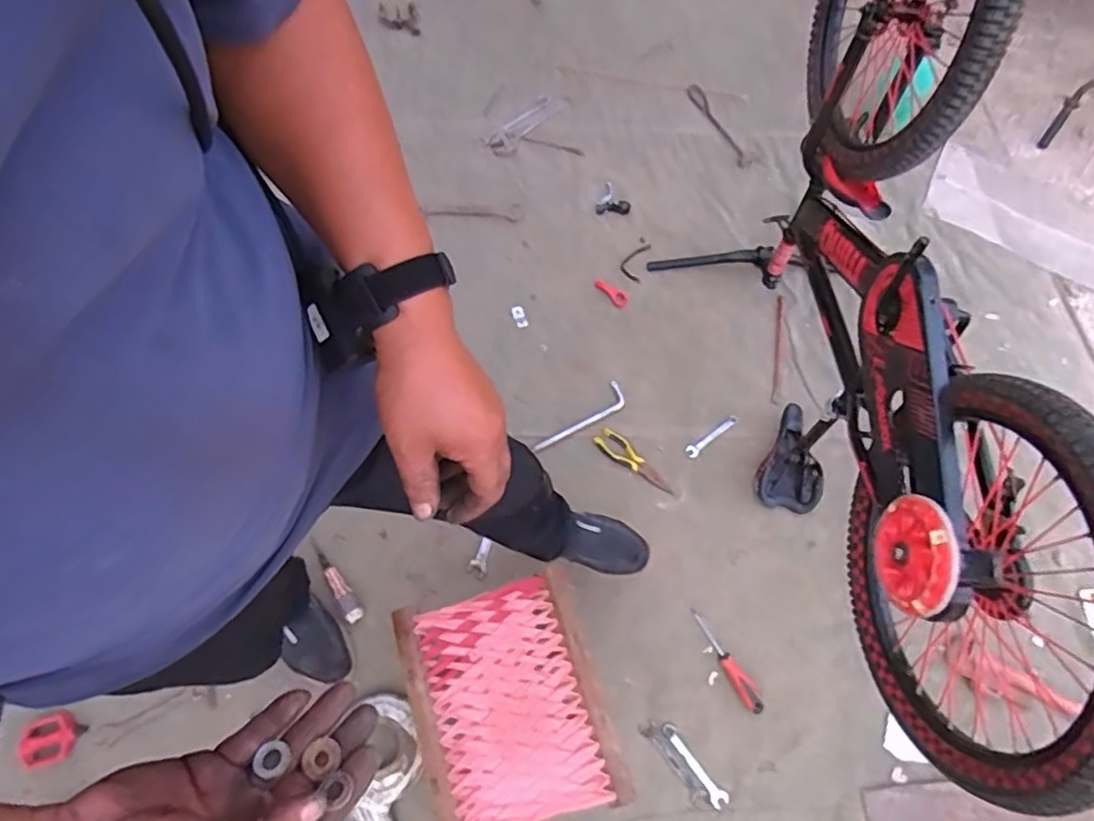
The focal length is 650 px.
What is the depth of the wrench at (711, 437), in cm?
139.3
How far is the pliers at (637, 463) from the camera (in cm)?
136.2
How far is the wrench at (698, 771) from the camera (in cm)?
114.0
